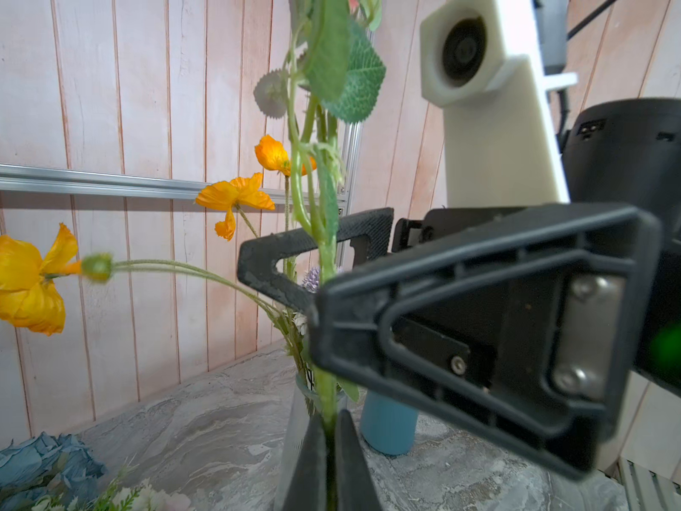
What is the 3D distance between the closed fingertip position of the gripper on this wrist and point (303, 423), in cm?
28.4

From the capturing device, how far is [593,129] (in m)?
0.149

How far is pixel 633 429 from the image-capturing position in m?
0.563

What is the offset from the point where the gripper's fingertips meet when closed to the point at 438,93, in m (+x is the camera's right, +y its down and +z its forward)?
(0.045, -0.117, 0.031)

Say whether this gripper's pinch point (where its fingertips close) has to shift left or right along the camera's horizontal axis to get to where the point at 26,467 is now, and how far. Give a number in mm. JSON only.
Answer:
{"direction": "left", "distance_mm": 333}

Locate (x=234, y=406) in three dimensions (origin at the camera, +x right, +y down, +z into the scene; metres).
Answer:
(-0.206, 0.274, 0.539)

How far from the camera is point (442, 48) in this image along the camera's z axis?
11.7 cm

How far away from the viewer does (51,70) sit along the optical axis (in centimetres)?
38.1

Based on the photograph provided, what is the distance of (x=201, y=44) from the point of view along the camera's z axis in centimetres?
52.3

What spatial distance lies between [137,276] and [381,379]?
1.904ft

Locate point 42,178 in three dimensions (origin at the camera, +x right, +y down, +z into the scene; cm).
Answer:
(-38.8, -9.4, 35.8)

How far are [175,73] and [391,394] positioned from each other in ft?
2.036

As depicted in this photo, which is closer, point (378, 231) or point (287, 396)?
point (378, 231)

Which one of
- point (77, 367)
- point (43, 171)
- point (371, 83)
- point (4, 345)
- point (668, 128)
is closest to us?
point (371, 83)

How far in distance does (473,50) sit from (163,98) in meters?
0.555

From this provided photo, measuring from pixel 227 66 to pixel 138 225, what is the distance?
336 mm

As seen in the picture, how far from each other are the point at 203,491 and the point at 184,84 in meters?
0.617

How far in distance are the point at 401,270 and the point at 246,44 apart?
2.271 ft

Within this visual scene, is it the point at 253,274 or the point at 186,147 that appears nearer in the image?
the point at 253,274

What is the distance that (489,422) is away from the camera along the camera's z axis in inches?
3.03

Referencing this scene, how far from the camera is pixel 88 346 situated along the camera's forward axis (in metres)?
0.464

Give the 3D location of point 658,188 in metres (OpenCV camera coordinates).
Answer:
(0.140, -0.028, 0.132)

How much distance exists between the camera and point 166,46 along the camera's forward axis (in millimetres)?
481

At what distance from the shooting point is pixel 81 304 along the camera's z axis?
0.448m

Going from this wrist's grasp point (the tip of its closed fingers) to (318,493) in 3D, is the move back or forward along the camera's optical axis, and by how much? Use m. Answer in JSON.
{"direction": "back", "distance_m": 0.031}

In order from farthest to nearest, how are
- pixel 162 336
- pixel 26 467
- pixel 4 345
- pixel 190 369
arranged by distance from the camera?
pixel 190 369, pixel 162 336, pixel 4 345, pixel 26 467

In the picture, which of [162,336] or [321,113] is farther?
[162,336]
